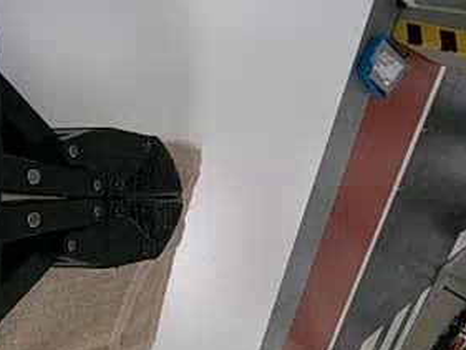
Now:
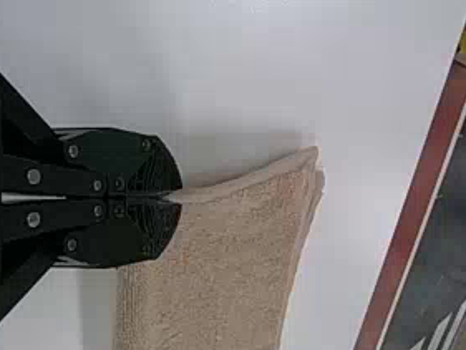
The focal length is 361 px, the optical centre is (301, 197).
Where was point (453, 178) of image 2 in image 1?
[415, 171]
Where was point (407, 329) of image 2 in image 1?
[367, 315]
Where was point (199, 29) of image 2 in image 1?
out of view
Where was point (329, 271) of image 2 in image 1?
[222, 254]
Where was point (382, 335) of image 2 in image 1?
[340, 322]
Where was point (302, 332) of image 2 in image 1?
[194, 317]
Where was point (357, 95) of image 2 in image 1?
[240, 65]
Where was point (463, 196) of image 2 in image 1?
[425, 190]
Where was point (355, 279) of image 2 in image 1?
[259, 264]
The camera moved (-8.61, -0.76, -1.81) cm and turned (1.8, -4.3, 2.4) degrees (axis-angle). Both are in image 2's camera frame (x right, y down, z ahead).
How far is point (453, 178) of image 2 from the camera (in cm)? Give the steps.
Match in image 1: (415, 171)
Lens distortion: small
Corrected for the turn = (415, 171) rotated by (-1.8, 4.3, -2.4) degrees = (444, 176)
Disparity in x = 444 − 453 = -9 px, too small to triangulate
Estimated depth ≈ 319.1 cm
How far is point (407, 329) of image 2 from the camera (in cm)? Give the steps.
Match in image 1: (367, 315)
Lens distortion: small
Corrected for the turn = (367, 315) rotated by (-1.8, 4.3, -2.4) degrees = (402, 326)
Disparity in x = 402 − 407 = -5 px, too small to triangulate
Estimated depth ≈ 396.7 cm
